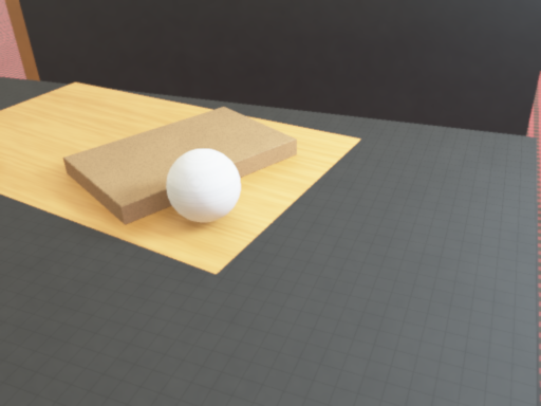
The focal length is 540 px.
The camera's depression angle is 31°.
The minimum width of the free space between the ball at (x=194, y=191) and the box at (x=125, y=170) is 0.9 cm.
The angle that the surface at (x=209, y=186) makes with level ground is 64°.
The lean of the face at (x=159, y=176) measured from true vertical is 90°.
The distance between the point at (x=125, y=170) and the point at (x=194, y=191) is 12.7 cm.
